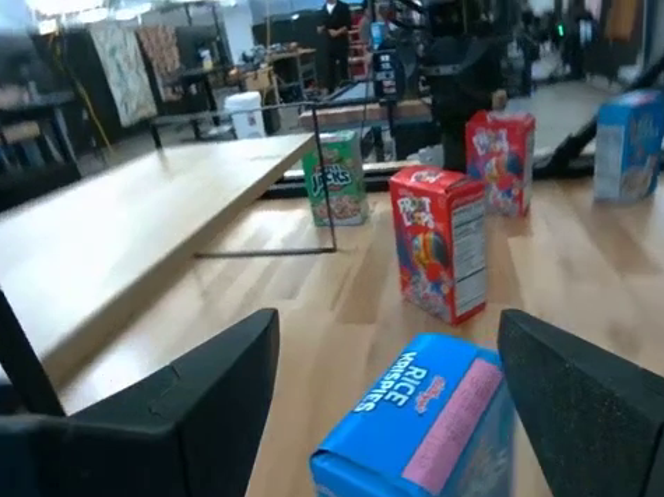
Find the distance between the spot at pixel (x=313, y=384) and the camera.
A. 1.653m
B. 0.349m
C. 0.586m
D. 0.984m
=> B
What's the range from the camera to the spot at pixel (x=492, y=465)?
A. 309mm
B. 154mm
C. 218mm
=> B
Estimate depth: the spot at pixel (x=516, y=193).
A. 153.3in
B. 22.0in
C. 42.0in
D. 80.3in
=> B
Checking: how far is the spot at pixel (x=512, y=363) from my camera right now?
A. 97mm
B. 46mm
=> A
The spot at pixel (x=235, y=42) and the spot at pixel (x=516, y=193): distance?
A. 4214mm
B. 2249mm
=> A
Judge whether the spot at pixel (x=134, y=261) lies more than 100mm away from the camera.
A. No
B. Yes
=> B
